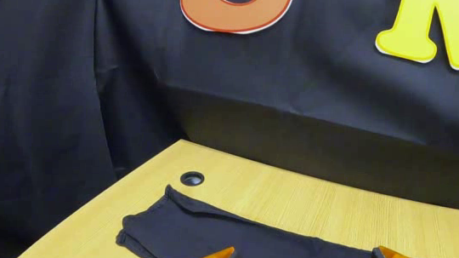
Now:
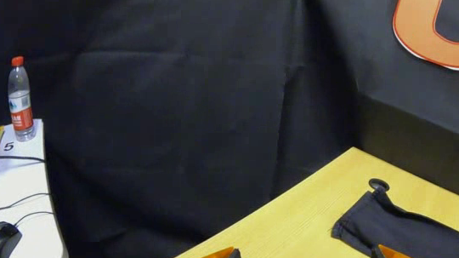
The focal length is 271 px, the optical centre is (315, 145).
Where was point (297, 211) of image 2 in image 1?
[95, 221]
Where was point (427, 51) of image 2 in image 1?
[215, 21]
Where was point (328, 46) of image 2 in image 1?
[130, 42]
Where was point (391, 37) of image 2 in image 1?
[180, 16]
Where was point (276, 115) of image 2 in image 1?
[102, 122]
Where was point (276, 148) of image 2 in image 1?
[114, 155]
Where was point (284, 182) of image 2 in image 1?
hidden
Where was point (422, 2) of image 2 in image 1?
out of view
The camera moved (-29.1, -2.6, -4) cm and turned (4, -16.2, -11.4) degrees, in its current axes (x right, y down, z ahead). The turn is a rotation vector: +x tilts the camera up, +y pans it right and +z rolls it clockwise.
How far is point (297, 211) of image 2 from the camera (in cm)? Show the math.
In image 1: (95, 221)
Lens distortion: too large to triangulate
Depth ≈ 50.8 cm
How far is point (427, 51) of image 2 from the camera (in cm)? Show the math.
In image 1: (215, 21)
Lens distortion: too large to triangulate
Depth ≈ 61.3 cm
